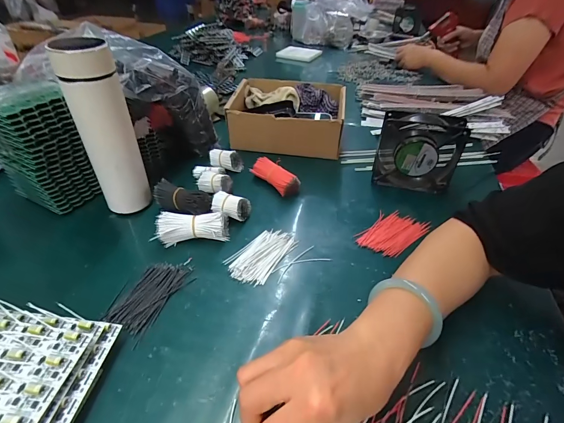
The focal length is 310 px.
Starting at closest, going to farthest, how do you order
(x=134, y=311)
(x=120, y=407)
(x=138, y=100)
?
(x=120, y=407), (x=134, y=311), (x=138, y=100)

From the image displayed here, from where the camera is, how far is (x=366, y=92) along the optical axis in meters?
0.784

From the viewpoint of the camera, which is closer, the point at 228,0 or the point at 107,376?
the point at 107,376

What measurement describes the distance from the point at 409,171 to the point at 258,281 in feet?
1.005

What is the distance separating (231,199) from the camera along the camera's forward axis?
0.451 metres

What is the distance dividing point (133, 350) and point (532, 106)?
1.122 meters

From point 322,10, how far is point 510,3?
0.591 metres

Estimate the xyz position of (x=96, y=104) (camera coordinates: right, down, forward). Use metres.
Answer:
(-0.212, -0.122, 0.352)

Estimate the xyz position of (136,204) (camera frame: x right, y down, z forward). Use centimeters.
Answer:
(-21.1, -1.0, 44.8)

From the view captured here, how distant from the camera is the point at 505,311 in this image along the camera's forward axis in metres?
0.355

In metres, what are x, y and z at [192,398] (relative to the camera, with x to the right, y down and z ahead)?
(-0.081, 0.167, 0.277)

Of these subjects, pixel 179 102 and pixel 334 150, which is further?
pixel 334 150

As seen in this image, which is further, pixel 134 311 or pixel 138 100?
pixel 138 100

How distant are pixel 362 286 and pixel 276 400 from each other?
19.2 cm

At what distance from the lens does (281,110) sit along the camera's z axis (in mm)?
601

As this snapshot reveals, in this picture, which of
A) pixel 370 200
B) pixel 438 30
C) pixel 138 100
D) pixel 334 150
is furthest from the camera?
pixel 438 30

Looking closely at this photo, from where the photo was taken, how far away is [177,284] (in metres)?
0.367

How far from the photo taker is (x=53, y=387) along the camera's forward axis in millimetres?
245

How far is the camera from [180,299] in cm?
35.5

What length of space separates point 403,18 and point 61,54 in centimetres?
154.5

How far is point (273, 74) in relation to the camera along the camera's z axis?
3.904 feet

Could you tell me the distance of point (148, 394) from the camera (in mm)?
278

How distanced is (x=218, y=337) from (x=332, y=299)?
0.134m
